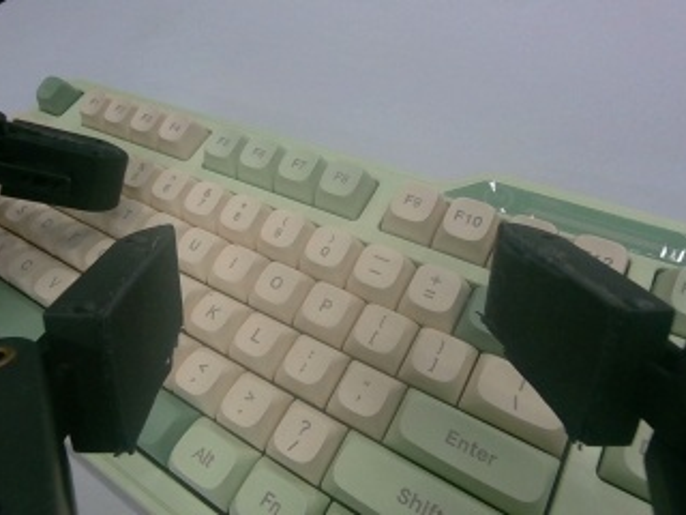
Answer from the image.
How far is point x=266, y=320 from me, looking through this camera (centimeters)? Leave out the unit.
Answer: 14.8
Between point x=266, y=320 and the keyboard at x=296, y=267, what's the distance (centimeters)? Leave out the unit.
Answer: 2.3
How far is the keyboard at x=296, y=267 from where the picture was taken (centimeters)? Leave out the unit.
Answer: 16.1
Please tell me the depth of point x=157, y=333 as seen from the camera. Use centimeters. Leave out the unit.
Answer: 8.5
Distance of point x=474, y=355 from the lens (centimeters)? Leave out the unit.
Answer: 13.4
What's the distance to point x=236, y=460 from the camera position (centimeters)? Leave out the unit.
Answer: 12.5
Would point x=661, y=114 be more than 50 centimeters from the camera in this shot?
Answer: No
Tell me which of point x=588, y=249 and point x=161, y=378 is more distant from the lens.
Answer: point x=588, y=249
